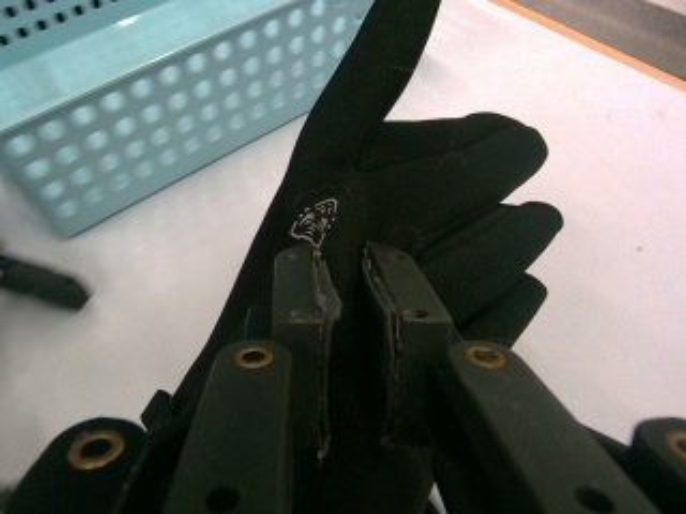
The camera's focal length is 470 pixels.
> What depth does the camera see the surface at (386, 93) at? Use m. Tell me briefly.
Along the camera's viewing axis, the surface at (386, 93) is 0.11 metres out.
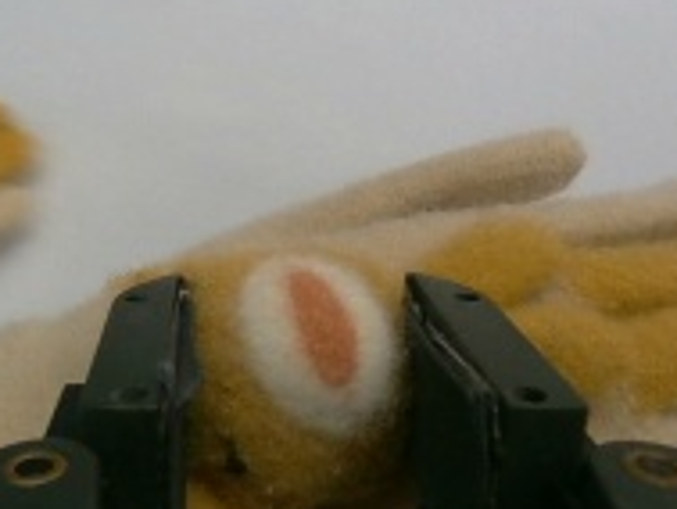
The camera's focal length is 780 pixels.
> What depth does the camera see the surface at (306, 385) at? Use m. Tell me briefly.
Along the camera's viewing axis, the surface at (306, 385) is 0.10 metres out.
